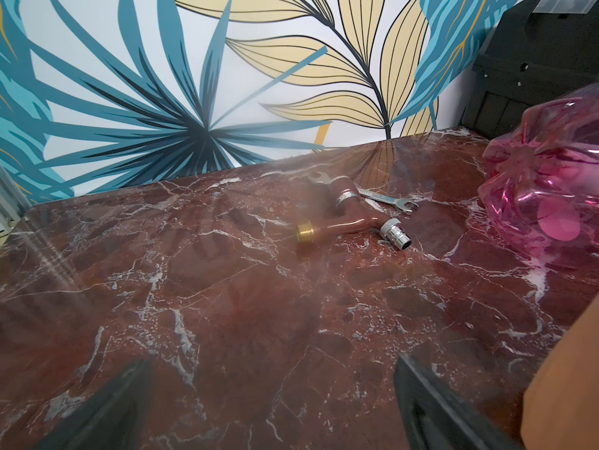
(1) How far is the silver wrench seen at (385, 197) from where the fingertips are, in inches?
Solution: ~11.6 in
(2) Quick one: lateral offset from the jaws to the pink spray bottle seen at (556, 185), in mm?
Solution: right by 228 mm
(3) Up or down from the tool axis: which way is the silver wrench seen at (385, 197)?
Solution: down
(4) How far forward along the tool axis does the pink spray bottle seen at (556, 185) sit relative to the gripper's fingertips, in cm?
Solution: ~13.1 cm
